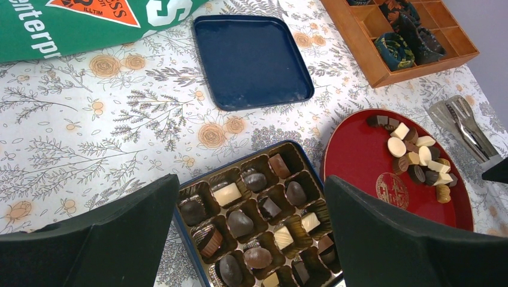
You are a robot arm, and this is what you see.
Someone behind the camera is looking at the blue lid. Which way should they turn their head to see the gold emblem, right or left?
Right.
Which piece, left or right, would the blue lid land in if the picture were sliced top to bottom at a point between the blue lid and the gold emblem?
Left.
